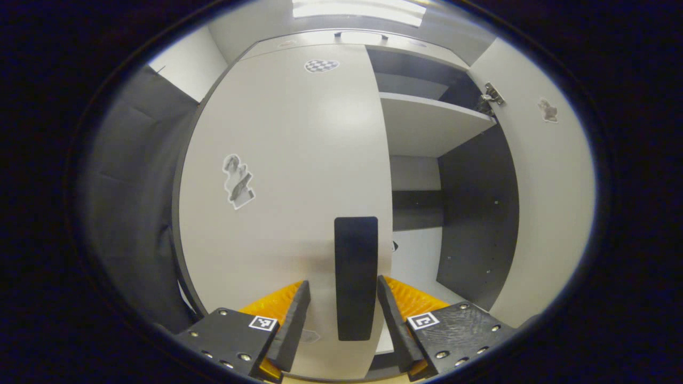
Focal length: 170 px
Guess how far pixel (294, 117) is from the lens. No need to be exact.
In this image, the depth of pixel (294, 117) is roughly 16 centimetres.
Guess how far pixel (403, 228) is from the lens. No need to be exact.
In this image, the depth of pixel (403, 228) is roughly 44 centimetres.
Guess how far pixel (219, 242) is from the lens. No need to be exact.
In this image, the depth of pixel (219, 242) is roughly 15 centimetres.
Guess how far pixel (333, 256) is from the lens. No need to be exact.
In this image, the depth of pixel (333, 256) is roughly 14 centimetres.
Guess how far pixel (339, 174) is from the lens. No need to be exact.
In this image, the depth of pixel (339, 174) is roughly 15 centimetres.
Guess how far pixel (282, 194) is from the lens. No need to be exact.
In this image, the depth of pixel (282, 194) is roughly 15 centimetres.
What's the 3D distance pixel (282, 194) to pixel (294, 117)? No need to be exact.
Pixel (282, 194) and pixel (294, 117) sit about 10 centimetres from each other.
